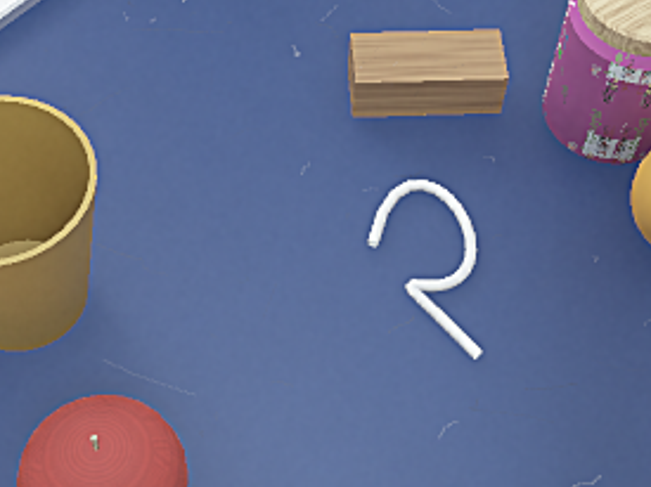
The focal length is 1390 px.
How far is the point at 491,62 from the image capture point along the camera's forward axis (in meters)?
0.754

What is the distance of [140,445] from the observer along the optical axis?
23.29 inches

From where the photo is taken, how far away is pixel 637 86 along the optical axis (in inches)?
27.35

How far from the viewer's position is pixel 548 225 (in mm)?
736

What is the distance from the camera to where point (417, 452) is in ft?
2.179

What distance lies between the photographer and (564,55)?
71.8 cm
